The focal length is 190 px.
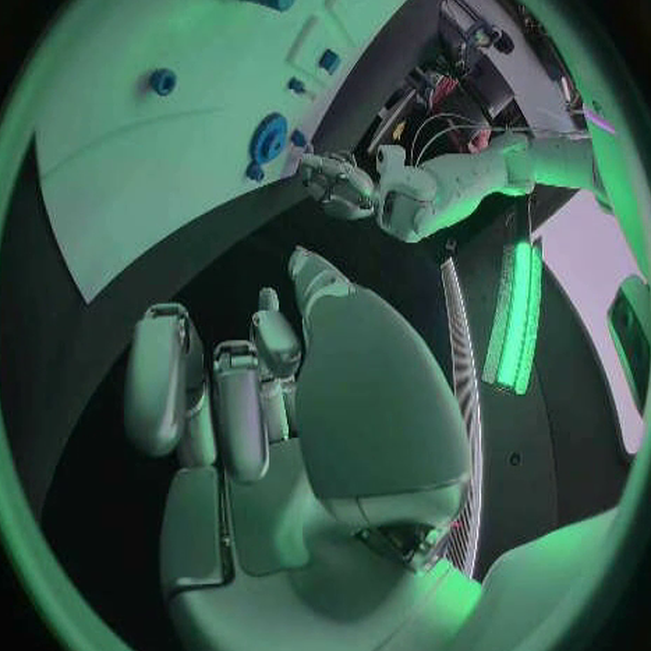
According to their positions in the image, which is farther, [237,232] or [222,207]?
[237,232]

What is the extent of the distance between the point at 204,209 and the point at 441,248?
3039 millimetres

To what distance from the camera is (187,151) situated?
0.371ft

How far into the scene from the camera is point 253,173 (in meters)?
0.21

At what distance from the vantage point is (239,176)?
209 millimetres

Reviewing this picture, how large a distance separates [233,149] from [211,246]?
0.498 ft

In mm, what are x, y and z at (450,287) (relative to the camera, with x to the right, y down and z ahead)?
(1594, -383, 2071)

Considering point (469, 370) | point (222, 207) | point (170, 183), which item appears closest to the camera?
point (170, 183)

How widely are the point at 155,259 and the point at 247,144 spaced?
158 millimetres

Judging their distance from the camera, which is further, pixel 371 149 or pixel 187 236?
pixel 371 149

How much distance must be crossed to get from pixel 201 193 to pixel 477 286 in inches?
92.66

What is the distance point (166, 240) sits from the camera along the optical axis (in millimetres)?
165

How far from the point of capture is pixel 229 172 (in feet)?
0.61

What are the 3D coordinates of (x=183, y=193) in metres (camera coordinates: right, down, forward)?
(-0.146, -0.110, 0.142)

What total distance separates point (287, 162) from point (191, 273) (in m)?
0.24

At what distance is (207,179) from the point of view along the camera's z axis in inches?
6.33

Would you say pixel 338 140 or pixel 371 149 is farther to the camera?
pixel 371 149

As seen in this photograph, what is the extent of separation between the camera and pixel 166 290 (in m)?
0.22

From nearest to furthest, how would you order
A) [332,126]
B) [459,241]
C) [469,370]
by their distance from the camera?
[332,126], [469,370], [459,241]

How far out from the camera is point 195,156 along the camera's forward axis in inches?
4.96

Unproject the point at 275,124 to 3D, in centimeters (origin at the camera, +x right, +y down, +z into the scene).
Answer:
(-6.0, -19.8, 17.6)

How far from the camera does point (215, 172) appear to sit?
0.541ft

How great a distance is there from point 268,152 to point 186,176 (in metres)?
0.11
